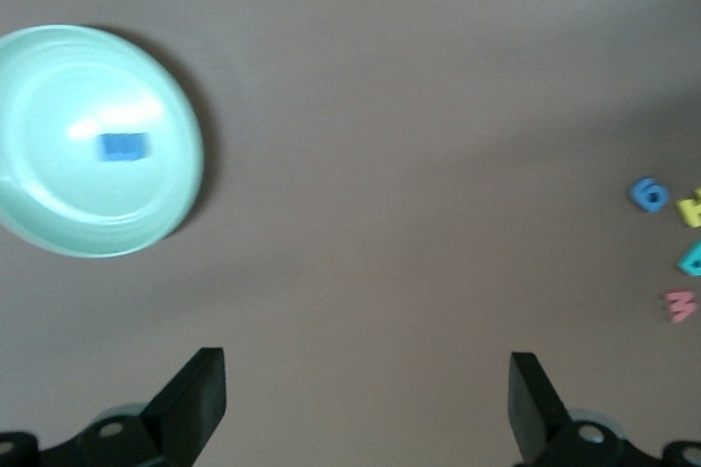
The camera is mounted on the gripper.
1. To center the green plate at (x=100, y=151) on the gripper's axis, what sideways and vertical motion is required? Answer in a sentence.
In gripper coordinates, pointing the fingers straight at the green plate at (x=100, y=151) calls for a shift of 25.6 centimetres to the left and 7.6 centimetres up.
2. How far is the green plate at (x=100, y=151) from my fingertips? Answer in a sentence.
The green plate at (x=100, y=151) is located 37.9 centimetres from the end effector's fingertips.
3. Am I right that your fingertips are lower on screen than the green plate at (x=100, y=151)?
Yes.
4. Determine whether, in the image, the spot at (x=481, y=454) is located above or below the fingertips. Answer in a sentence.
The spot at (x=481, y=454) appears below the fingertips in the image.
